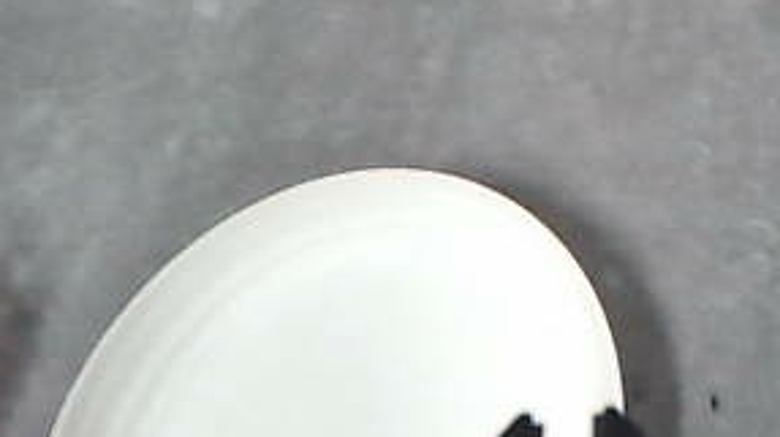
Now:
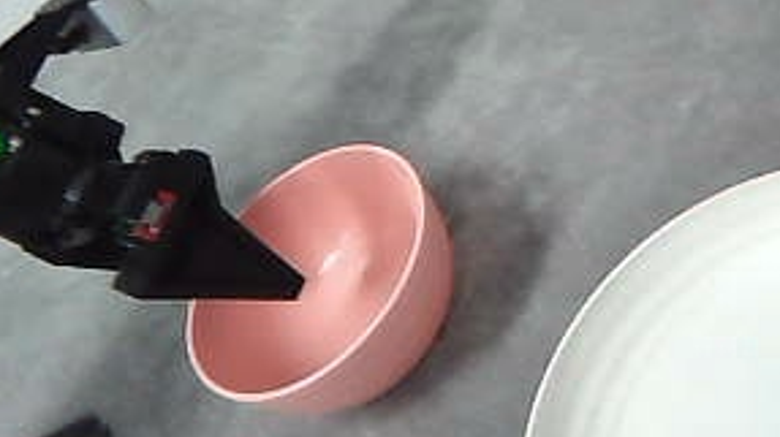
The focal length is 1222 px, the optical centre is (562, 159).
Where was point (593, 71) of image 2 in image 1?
[72, 125]
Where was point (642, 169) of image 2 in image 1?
[136, 220]
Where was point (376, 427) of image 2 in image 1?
out of view
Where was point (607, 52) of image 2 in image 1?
[84, 102]
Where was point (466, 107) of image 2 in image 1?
out of view
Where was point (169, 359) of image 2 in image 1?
out of view
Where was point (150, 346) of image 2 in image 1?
out of view
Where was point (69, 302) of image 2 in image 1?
out of view
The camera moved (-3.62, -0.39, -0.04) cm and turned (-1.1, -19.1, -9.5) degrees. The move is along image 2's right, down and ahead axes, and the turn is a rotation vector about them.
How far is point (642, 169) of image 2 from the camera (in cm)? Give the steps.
Same point in image 1: (136, 220)
Lens distortion: small
With the camera's turn undone = (136, 220) rotated by (1.1, 19.1, 9.5) degrees = (556, 159)
Shift in x = 556 - 642 = -86 px
Pixels from centre = 556 - 562 = -6 px
Depth = (focal length · move right - pixels from centre · move ahead) / shift = (1222 · (-3.62) - (-6) · (-0.04)) / (-86) = (-4423.64 - 0.24) / (-86) = -4423.88 / (-86) = 51.4 cm
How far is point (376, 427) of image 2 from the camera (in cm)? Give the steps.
Same point in image 1: out of view, so can't triangulate
Depth ≈ 50.9 cm
